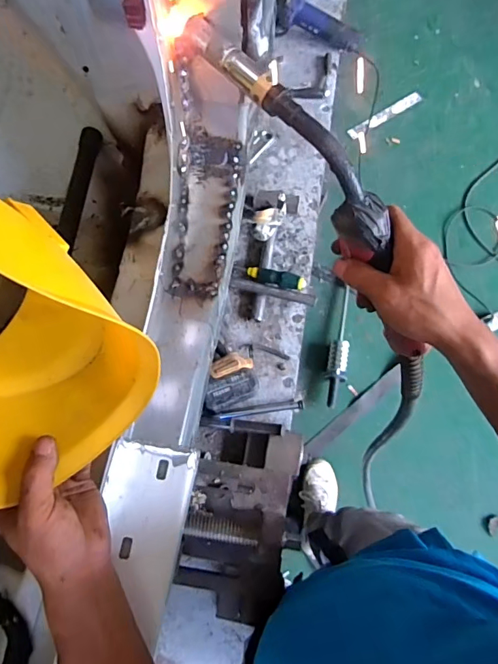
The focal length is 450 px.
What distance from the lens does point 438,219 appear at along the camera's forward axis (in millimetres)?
1688

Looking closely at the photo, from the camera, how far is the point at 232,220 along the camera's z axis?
53.5 centimetres

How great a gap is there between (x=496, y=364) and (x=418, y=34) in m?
2.194

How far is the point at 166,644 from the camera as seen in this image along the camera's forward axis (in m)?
0.825

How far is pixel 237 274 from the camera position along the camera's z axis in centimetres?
102.4

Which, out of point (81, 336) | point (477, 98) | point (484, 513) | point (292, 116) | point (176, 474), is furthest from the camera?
point (477, 98)

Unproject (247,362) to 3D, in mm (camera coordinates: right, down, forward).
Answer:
(-3, 61, 902)

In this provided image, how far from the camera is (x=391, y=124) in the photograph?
1.816 meters

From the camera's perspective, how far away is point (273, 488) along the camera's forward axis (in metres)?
0.661

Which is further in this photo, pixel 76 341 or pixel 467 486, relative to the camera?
pixel 467 486

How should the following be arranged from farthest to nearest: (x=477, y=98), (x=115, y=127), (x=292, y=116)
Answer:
(x=477, y=98) > (x=115, y=127) > (x=292, y=116)

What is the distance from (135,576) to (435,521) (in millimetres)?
1244

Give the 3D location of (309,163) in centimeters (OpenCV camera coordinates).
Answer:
(15.2, -42.4, 113.0)

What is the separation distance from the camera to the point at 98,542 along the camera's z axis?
1.243ft

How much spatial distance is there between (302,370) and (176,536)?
1099 mm

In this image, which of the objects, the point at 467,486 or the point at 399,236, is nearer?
the point at 399,236

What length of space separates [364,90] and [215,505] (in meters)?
1.750

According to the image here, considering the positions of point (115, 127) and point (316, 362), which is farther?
point (316, 362)

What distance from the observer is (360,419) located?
4.754 ft

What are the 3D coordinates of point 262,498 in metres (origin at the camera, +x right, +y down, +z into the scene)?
(0.019, 0.243, 0.656)

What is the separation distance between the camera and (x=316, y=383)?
1.505 meters

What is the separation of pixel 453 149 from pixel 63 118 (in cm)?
166.6

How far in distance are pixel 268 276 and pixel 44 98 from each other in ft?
1.699
